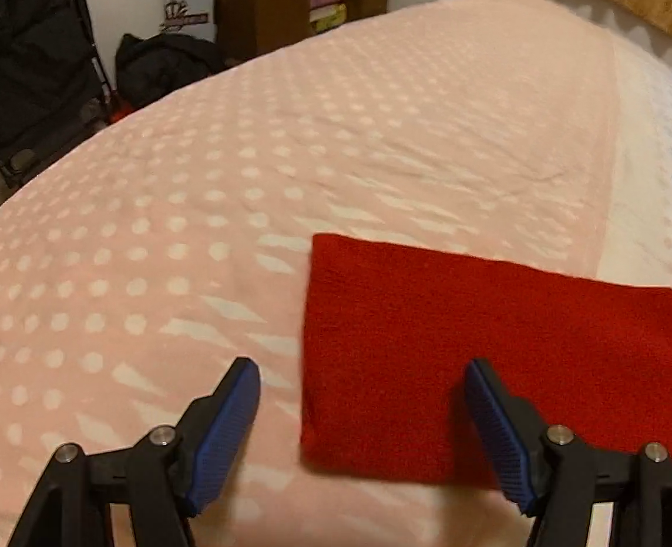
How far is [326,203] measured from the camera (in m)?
0.170

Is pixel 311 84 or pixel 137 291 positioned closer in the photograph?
pixel 137 291

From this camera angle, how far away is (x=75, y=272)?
0.140 metres

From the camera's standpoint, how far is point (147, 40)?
113.3 cm

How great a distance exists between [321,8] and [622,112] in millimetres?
1637

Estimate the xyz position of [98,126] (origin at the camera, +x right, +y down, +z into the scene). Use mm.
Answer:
(-939, -565, 1096)

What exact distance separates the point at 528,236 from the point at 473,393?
10.5 centimetres

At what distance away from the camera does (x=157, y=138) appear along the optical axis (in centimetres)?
20.8

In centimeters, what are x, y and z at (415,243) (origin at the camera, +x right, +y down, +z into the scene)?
(3.5, -1.3, 15.8)

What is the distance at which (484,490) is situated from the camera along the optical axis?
9.8 cm

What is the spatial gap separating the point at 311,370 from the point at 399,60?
291 millimetres

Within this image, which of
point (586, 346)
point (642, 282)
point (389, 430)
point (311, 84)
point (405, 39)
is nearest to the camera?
point (389, 430)

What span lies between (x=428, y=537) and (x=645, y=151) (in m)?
0.390

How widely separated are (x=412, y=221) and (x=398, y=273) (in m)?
0.040

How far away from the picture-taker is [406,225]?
0.165 metres

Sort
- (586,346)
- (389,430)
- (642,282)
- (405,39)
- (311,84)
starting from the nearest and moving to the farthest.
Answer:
(389,430)
(586,346)
(642,282)
(311,84)
(405,39)

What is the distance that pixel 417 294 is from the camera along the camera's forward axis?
13.3 cm

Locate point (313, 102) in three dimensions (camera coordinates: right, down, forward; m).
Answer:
(-0.017, -0.119, 0.230)

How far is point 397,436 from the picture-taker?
104 mm

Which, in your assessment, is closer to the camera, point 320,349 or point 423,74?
point 320,349

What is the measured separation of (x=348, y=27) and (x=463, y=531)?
0.475m

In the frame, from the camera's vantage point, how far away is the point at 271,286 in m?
0.141
